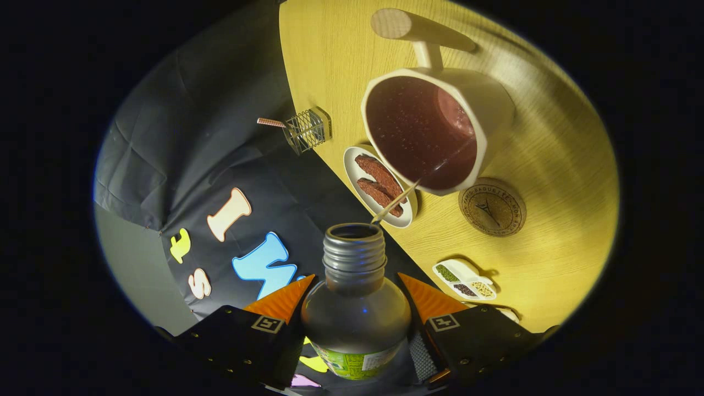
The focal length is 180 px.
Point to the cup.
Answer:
(434, 130)

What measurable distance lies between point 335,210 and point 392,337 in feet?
1.882

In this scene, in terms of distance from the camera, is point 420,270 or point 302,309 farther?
point 420,270

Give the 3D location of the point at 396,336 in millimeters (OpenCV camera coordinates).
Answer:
(21, 79, 69)

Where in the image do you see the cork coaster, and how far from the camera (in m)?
[492,207], 0.159 m

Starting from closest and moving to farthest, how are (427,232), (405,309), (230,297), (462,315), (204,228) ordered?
(462,315) → (405,309) → (427,232) → (230,297) → (204,228)

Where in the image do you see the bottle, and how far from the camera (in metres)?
(355, 313), 0.074 metres

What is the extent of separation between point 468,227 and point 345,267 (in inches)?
8.61

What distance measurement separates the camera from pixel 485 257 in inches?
8.75

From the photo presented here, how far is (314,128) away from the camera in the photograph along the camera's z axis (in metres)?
0.387

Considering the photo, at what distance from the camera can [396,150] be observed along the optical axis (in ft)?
0.371

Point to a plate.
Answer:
(355, 170)

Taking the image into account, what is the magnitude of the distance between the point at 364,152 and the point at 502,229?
0.877 ft

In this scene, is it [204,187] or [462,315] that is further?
[204,187]

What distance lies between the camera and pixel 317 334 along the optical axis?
0.232 feet

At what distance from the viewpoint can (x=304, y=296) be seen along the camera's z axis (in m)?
0.100

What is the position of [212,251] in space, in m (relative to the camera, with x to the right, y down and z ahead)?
(-0.672, 0.249, 0.615)

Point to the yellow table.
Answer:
[550, 247]

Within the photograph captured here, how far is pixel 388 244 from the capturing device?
1.925 ft

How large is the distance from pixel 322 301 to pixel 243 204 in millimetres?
753

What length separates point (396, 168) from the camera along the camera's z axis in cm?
11.0

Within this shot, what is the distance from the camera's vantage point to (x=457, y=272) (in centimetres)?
29.6
